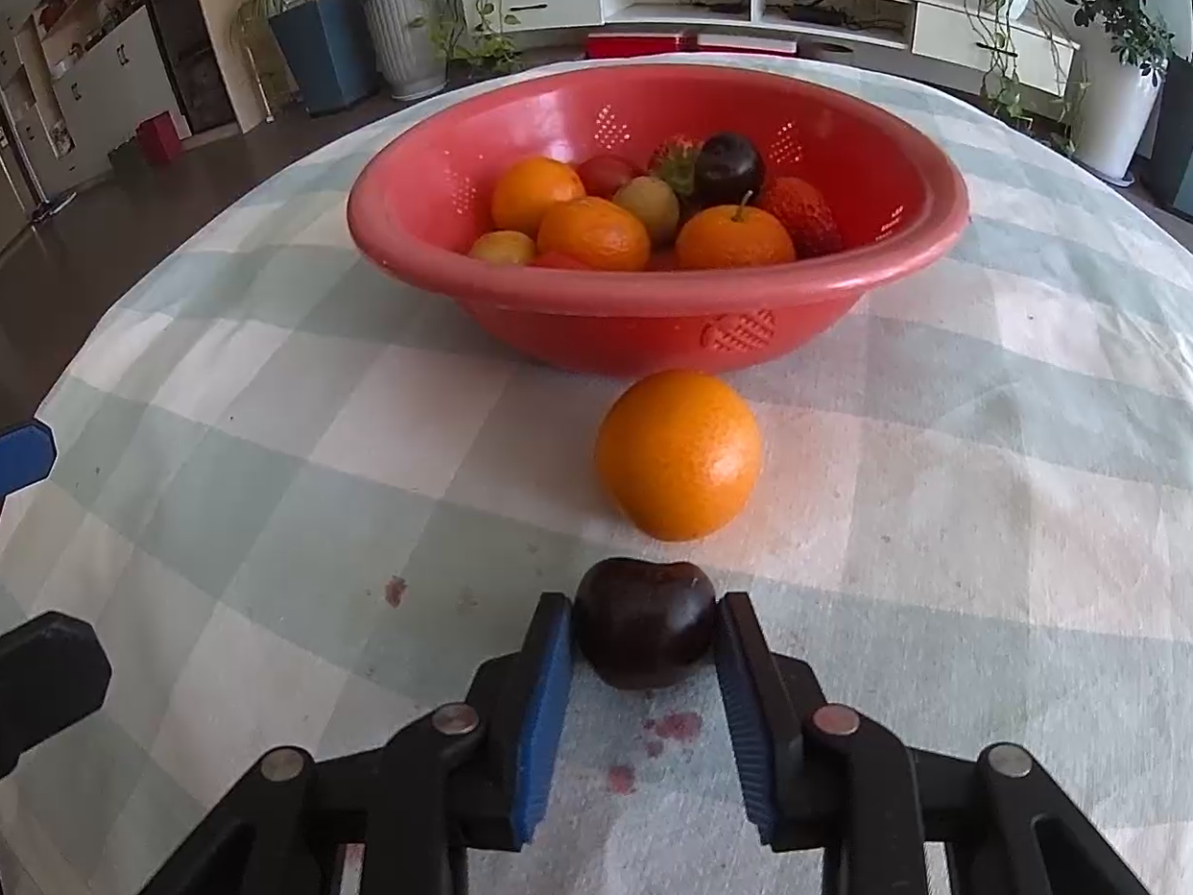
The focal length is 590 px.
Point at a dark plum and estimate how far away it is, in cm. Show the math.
Position in the image: (645, 636)
Opposite edges: (644, 560), (644, 689)
Span in pixels = 689 - 560 = 129 px
Physical span: about 2.6 cm
Distance = focal length * physical span / span in pixels = 590 * 2.6 / 129 = 11.9 cm
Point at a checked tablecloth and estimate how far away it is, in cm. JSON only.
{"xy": [1072, 468], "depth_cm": 14.8}
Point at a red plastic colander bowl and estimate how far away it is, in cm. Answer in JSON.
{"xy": [640, 333], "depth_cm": 13.4}
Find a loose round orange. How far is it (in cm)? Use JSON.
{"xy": [679, 455], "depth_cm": 12.4}
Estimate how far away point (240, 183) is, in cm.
162.1
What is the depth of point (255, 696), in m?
0.120
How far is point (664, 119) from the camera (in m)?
0.233
